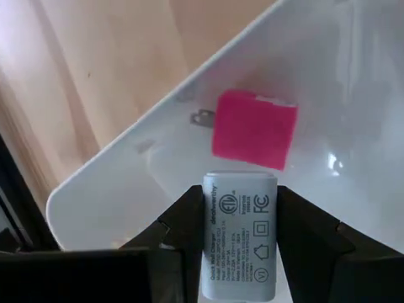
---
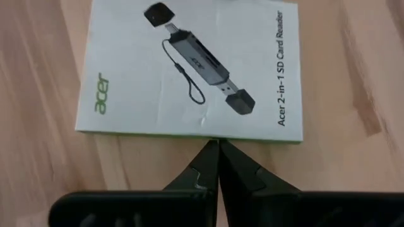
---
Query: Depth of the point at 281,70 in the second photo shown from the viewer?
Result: 11.7 centimeters
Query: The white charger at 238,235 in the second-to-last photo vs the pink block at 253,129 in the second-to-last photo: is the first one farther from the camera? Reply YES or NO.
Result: NO
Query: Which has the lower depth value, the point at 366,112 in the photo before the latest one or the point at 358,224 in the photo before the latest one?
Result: The point at 366,112 in the photo before the latest one
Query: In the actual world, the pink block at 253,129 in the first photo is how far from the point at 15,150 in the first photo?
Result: 21.5 centimeters
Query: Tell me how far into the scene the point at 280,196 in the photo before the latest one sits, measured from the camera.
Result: 9.4 centimeters
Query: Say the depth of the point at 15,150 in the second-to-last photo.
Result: 24.8 centimeters
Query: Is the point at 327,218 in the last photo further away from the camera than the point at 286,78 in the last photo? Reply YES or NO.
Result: NO
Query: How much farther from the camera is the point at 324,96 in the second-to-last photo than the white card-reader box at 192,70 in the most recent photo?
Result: 3.7 centimeters
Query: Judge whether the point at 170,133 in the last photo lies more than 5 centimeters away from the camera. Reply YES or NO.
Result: YES
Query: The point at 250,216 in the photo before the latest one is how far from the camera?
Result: 9.4 centimeters
